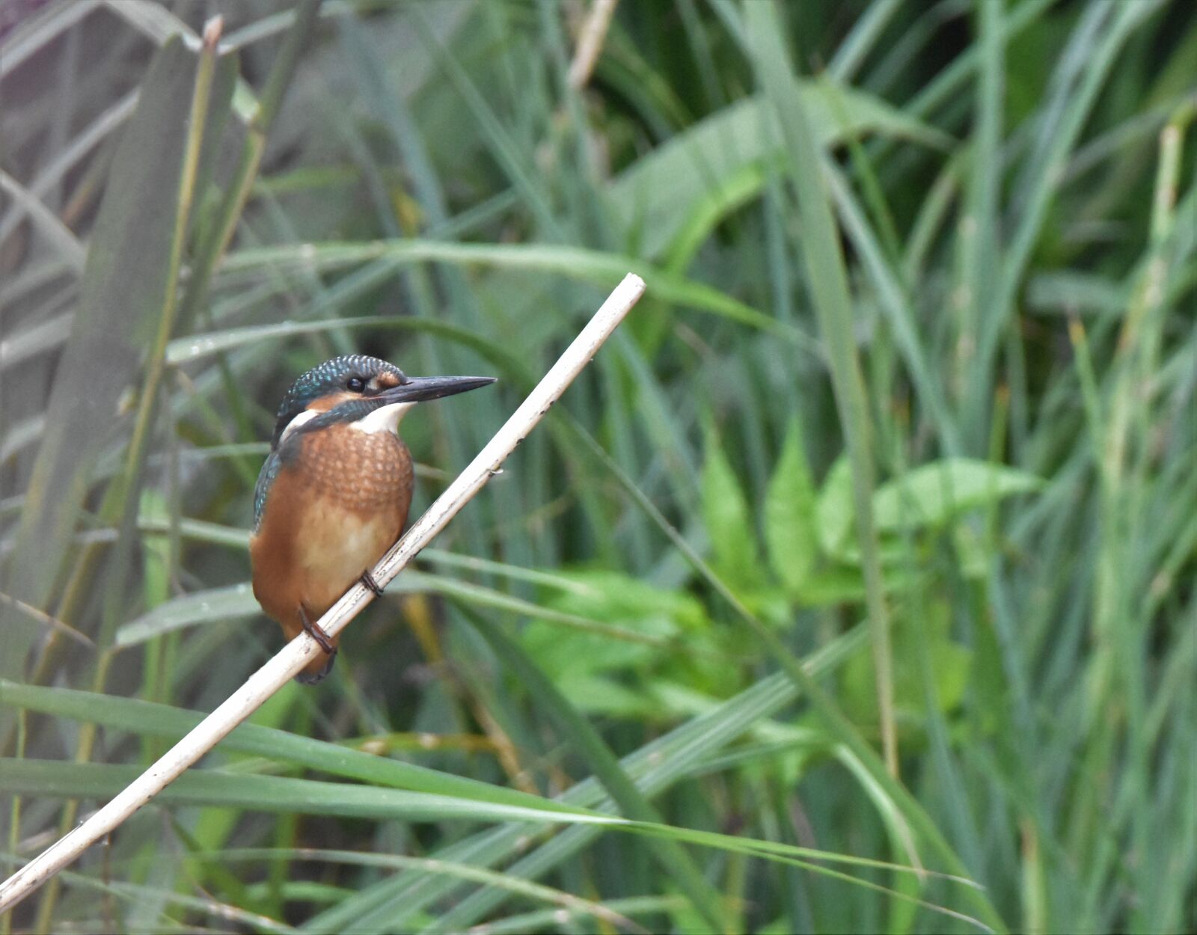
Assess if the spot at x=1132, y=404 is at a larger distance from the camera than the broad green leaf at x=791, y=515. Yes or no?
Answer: Yes
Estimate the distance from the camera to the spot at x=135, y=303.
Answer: The spot at x=135, y=303 sits about 18.5 inches away.
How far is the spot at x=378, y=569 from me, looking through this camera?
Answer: That's 17.1 inches.
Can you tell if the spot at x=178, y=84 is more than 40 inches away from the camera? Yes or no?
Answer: No
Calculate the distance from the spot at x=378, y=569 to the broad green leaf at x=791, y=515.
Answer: Looks like 14.1 inches.
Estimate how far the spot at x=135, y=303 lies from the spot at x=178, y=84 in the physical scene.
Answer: Close to 2.1 inches.
